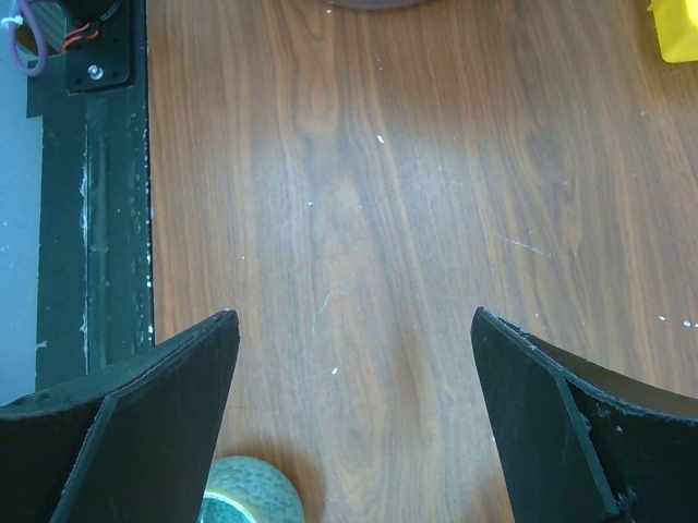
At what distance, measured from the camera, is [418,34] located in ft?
1.353

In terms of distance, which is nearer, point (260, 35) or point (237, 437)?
point (237, 437)

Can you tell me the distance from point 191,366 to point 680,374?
0.377 metres

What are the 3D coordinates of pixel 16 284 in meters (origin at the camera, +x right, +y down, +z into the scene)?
(-0.326, 0.016, 0.405)

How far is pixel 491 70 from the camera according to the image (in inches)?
15.64

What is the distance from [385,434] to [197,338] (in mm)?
272

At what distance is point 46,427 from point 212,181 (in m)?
0.378

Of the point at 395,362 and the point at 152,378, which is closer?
the point at 152,378

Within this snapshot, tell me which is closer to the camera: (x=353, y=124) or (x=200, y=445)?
(x=200, y=445)

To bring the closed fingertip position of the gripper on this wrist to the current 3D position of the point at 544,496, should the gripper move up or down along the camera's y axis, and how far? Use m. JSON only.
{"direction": "down", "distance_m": 0.032}

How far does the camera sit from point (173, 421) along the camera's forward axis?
0.320ft

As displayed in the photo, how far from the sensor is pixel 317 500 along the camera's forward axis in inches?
13.65

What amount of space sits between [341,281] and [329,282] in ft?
0.035

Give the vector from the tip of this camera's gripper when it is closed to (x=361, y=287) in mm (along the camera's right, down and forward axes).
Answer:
(5, -1, 225)

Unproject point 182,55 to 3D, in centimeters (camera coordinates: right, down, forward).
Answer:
(-18.1, -22.0, 43.8)

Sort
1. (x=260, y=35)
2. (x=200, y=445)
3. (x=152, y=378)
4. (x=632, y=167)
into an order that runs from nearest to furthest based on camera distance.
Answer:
(x=152, y=378), (x=200, y=445), (x=632, y=167), (x=260, y=35)

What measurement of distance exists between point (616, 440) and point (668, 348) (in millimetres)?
344

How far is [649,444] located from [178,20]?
534mm

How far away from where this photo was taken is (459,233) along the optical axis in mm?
373

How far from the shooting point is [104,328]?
0.389 metres

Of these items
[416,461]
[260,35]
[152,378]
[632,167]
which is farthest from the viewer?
[260,35]

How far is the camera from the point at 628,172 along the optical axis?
0.366m

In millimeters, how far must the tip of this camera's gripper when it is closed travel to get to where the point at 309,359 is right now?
230

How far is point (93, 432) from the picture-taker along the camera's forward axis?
2.69 inches

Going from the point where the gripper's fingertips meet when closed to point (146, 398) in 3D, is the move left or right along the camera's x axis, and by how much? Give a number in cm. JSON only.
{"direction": "left", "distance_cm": 4.1}

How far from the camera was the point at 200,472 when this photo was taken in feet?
0.375

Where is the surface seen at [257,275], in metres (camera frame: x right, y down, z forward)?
(-0.090, 0.006, 0.387)
